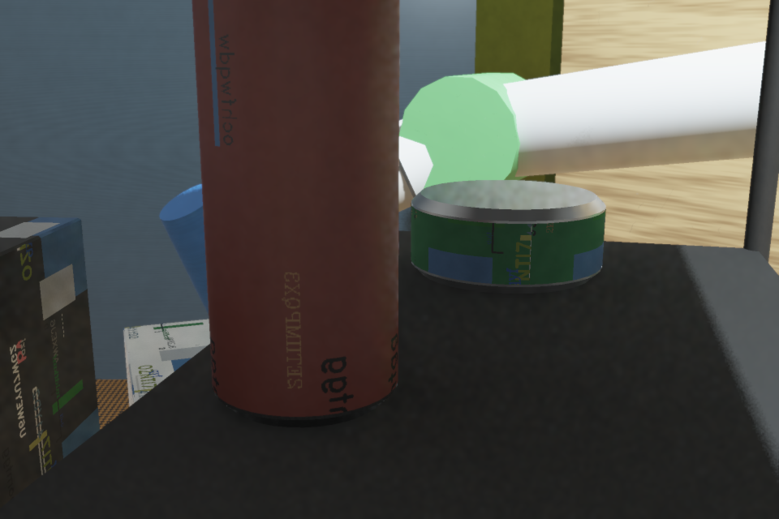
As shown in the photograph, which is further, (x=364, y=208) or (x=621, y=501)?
(x=364, y=208)

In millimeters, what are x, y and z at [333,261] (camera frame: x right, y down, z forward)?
(-14, 1, 210)

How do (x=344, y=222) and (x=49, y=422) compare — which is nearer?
(x=344, y=222)

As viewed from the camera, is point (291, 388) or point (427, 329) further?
point (427, 329)

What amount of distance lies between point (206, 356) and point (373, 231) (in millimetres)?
90

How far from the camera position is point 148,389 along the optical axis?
1.449 feet

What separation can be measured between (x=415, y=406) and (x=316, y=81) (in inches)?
3.74

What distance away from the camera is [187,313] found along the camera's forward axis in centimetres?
266.6

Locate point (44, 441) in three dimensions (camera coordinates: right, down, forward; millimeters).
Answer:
(-114, 60, 279)

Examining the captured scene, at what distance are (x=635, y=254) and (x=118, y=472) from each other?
28.5cm

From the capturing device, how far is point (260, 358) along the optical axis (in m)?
0.216

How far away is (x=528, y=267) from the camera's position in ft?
1.109

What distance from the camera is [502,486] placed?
0.636 feet

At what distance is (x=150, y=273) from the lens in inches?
103.76

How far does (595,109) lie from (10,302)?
45.5cm

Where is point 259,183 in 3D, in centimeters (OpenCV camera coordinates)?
(-3.2, -1.8, 20.5)

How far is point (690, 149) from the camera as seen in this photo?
581 millimetres

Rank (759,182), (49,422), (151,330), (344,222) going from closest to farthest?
(344,222), (49,422), (759,182), (151,330)

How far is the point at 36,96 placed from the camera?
8.220 ft

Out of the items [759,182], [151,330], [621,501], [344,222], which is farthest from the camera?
[151,330]

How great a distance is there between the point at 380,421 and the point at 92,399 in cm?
14.0

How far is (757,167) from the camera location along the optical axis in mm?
410
